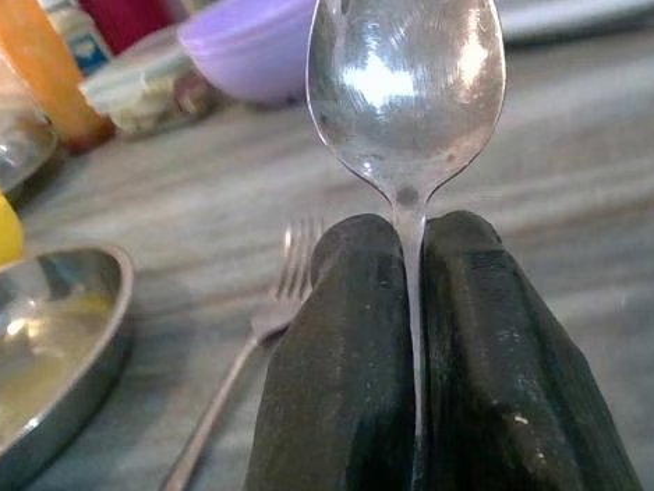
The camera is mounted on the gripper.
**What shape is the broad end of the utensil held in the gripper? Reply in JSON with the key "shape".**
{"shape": "oval"}

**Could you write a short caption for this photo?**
Dark gripper fingers hold up a piece of shiny metal cutlery above a cluttered table.

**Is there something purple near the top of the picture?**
Yes, there is a light purple bowl near the top.

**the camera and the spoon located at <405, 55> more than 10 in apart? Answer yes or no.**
No.

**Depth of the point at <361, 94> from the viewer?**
4.5 in or so.

